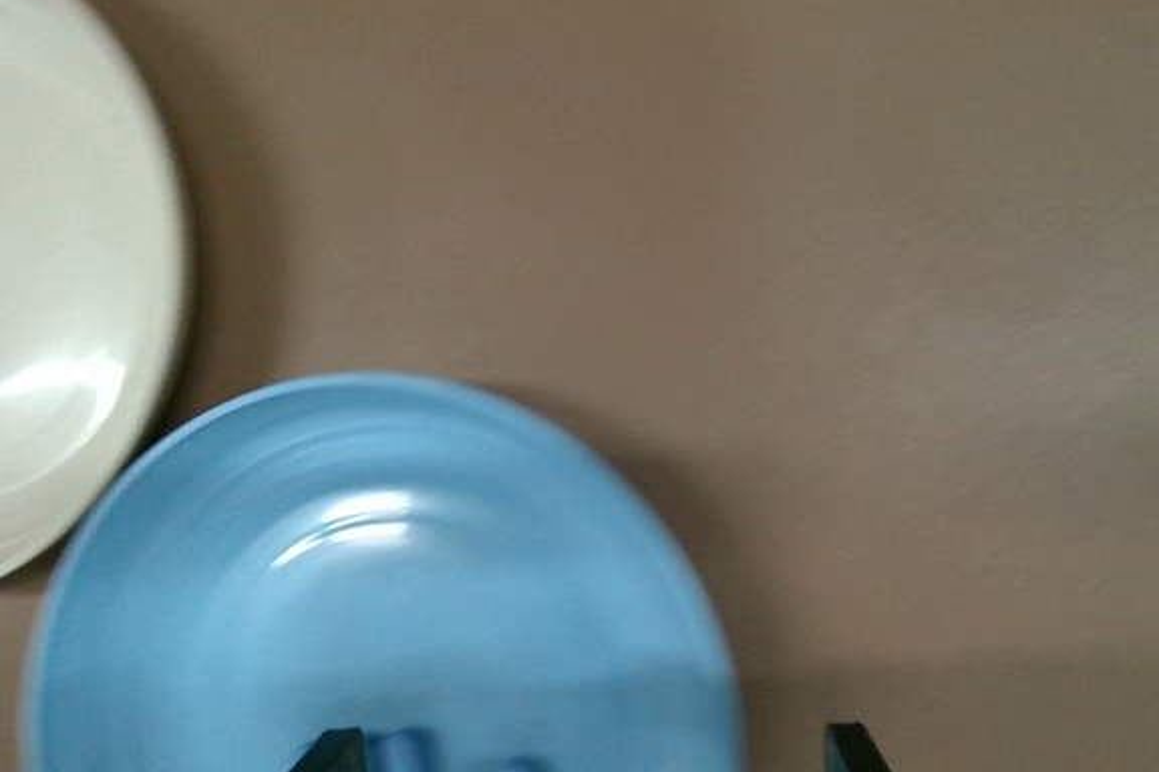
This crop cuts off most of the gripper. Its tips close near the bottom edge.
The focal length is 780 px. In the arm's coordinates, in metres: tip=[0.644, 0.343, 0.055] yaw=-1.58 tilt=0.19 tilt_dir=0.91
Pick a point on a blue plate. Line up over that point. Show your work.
Blue plate: at (391, 555)
Going straight down, the gripper lands at: (635, 669)
Offset right in the picture ~ -0.071 m
Offset up in the picture ~ 0.031 m
Picture right, in the arm's axes = (cos(yaw), sin(yaw)) = (cos(-1.58), sin(-1.58)) = (-0.009, -1.000)
Picture up, in the arm's axes = (-sin(yaw), cos(yaw)) = (1.000, -0.009)
Move = offset right * picture right + offset up * picture up = -0.071 * (-0.009, -1.000) + 0.031 * (1.000, -0.009) = (0.032, 0.071) m
New position = tip + move = (0.644, 0.343) + (0.032, 0.071) = (0.676, 0.414) m
Distance to move = sqrt(0.032**2 + 0.071**2) = 0.078 m
Lined up already (within 0.02 m)? 0.078 >= 0.02, so no
